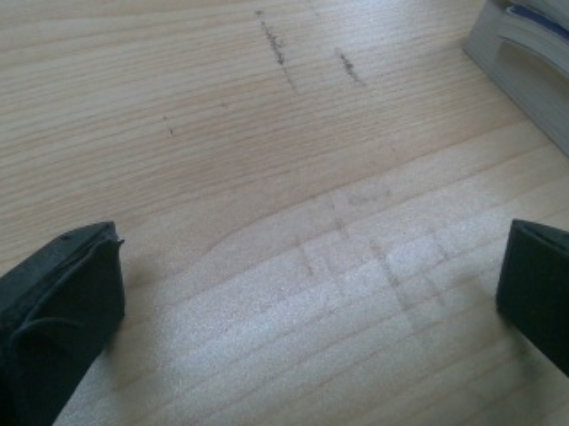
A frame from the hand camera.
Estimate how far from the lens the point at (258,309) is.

About 96 mm.

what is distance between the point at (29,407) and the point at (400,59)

About 140 mm.

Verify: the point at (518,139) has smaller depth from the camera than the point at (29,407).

No.

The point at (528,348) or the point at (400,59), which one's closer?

The point at (528,348).

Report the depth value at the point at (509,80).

About 126 mm.

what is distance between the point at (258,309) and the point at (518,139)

About 95 mm.

